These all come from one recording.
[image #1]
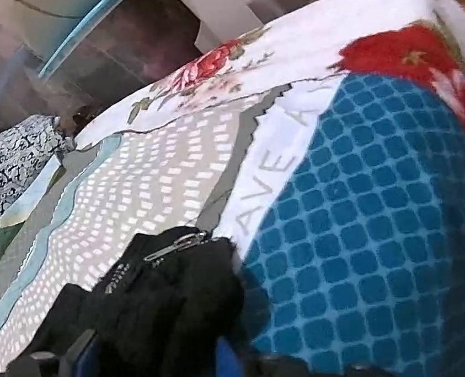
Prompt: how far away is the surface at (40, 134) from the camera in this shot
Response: About 0.777 m from the camera.

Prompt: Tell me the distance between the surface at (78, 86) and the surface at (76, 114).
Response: Just about 0.064 m.

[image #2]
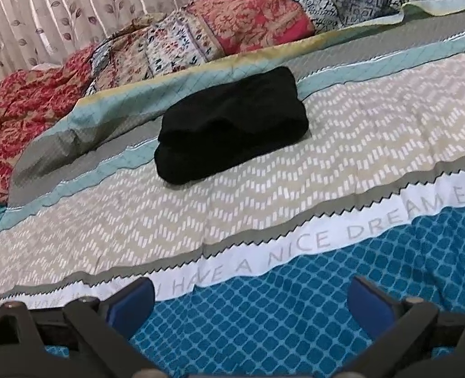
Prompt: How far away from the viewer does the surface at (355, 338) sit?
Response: Depth: 0.204 m.

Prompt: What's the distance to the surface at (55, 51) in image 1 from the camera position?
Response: I'd say 0.756 m.

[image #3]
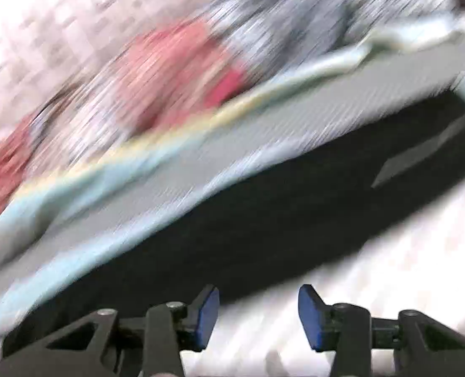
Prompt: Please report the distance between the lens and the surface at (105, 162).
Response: The surface at (105, 162) sits about 0.608 m away.

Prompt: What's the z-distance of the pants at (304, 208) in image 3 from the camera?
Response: 0.287 m or so.

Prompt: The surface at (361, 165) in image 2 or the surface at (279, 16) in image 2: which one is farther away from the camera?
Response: It would be the surface at (279, 16) in image 2.

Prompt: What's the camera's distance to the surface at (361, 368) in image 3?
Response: The depth is 0.055 m.

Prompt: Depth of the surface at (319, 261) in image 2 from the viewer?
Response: About 0.274 m.

